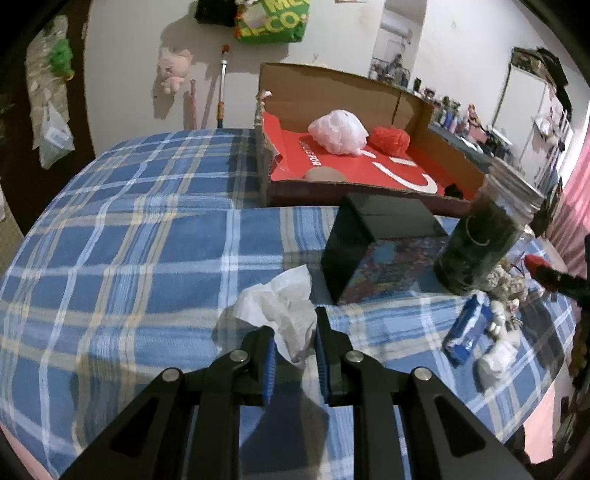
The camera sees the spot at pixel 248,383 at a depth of 6.9 cm.
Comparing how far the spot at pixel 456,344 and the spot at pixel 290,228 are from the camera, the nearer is the spot at pixel 456,344.
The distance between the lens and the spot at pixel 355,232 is 12.1 cm.
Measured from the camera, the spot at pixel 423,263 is 13.9 cm away.
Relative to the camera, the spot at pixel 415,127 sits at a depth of 39.6 cm.
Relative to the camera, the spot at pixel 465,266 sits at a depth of 15.8 cm.
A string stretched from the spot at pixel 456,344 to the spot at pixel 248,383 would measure 15.1 cm.
